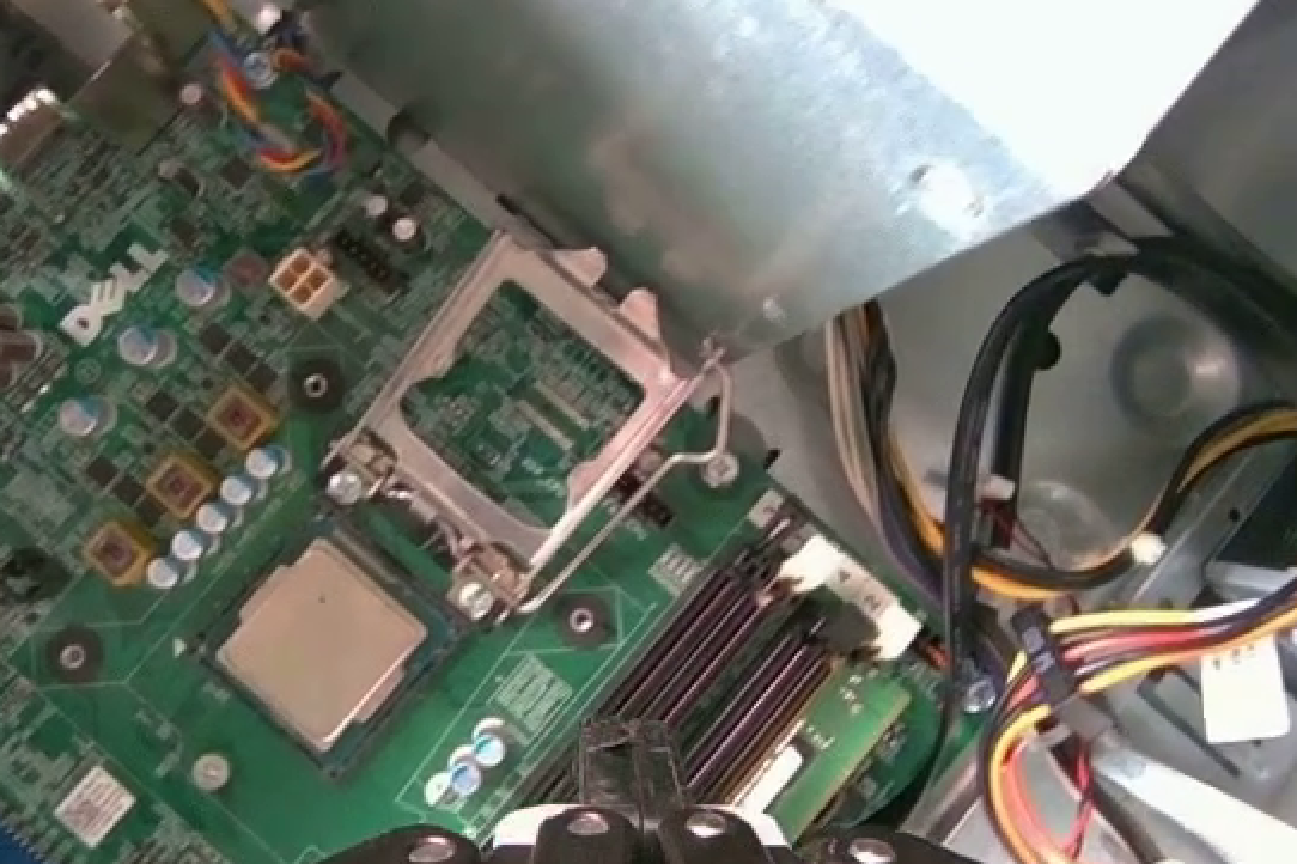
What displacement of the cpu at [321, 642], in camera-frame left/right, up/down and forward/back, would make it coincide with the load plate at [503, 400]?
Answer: right: 3.6 cm, up: 4.9 cm and forward: 1.3 cm
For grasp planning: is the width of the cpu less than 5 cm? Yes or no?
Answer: yes
